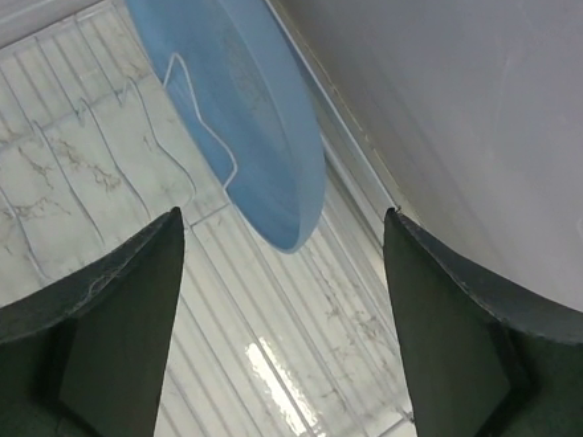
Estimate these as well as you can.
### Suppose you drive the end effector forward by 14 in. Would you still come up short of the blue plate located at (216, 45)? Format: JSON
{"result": false}

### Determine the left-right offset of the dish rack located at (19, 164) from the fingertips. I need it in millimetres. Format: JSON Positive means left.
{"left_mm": 188}

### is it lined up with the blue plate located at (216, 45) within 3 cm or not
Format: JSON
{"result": false}

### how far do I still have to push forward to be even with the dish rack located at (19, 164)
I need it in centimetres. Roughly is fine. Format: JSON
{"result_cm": 15}

